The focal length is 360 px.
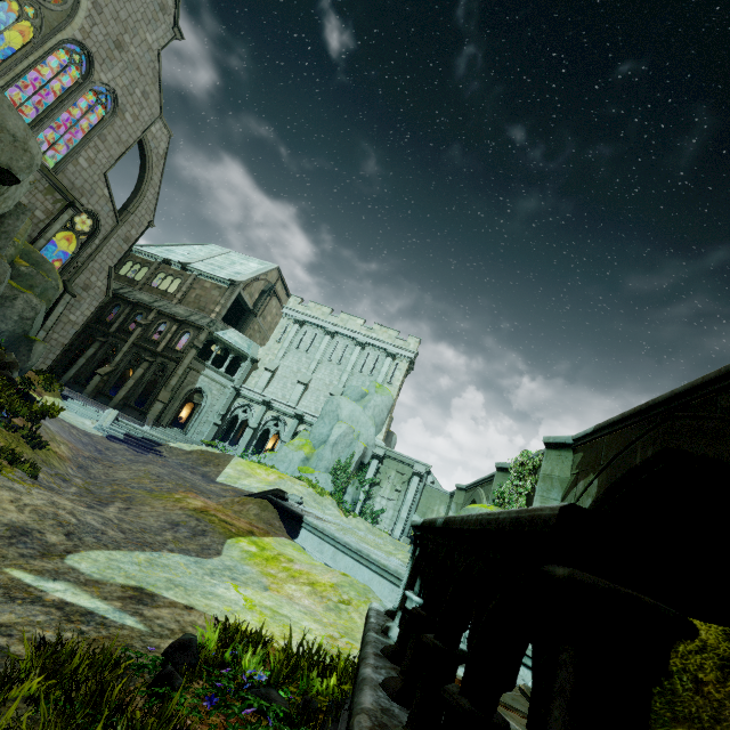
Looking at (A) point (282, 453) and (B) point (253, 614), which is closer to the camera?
(B) point (253, 614)

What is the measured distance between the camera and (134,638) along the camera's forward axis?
3.71m

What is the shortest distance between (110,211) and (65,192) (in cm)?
354

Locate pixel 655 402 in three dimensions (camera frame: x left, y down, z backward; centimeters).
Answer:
(-570, 73, -717)

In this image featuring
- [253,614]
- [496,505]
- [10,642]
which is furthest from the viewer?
[496,505]

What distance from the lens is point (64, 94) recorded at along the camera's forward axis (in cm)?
2109

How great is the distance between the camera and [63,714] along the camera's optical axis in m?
2.10

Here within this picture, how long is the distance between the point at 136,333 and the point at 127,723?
34838 millimetres

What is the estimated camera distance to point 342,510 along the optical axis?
26594 mm

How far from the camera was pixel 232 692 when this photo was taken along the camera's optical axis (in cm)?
321

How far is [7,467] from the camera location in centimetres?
738

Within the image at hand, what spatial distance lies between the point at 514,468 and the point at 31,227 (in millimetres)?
29066

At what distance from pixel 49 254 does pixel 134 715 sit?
106 ft

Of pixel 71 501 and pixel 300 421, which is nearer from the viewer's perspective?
pixel 71 501

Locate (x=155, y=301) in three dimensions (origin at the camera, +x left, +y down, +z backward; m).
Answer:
(19.39, -5.86, -33.81)

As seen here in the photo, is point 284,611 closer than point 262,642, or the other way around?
point 262,642

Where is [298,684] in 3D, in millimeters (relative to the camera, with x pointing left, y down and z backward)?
(703, 3373, -3848)

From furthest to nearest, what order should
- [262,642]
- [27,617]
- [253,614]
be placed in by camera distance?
[253,614] → [262,642] → [27,617]

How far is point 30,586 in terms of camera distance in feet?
13.3

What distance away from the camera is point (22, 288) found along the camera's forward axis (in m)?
18.9

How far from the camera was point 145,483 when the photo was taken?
1299 centimetres

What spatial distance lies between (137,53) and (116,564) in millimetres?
31759

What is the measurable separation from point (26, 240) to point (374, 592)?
27.1m
